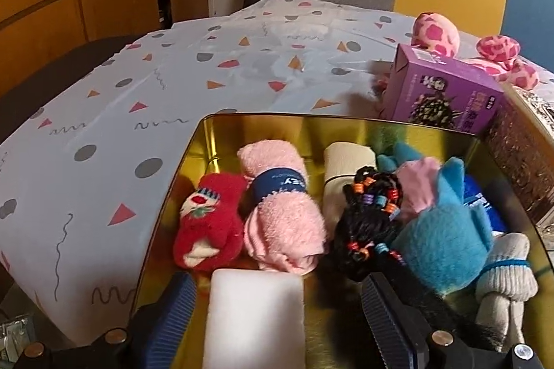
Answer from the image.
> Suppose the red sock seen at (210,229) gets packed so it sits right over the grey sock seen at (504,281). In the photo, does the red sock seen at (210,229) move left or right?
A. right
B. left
A
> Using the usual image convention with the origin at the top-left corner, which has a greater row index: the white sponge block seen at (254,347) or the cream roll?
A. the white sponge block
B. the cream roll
A
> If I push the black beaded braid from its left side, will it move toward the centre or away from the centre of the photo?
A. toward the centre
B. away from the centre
B
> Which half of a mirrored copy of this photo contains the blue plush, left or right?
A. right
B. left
B
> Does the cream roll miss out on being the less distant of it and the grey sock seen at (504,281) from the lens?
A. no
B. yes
B
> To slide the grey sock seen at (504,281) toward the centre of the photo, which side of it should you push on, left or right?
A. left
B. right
B
